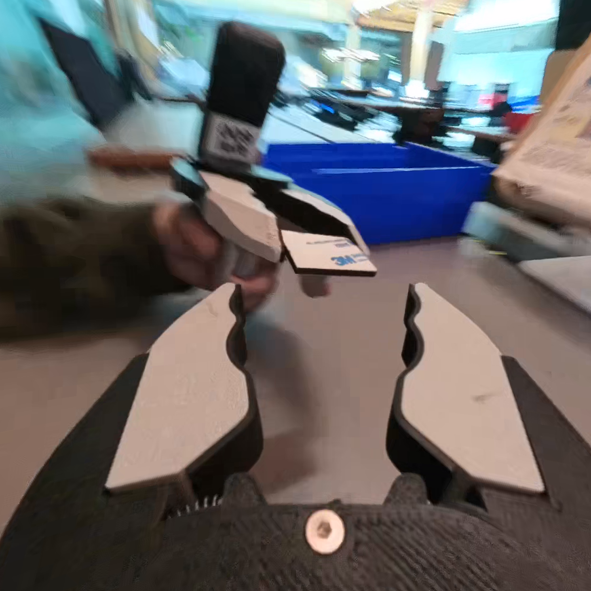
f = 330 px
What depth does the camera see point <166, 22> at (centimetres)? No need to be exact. 530
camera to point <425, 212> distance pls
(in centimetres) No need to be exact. 44
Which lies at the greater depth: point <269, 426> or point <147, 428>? point <269, 426>
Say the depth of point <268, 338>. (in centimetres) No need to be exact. 28
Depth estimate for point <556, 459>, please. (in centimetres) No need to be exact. 6
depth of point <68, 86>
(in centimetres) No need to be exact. 512
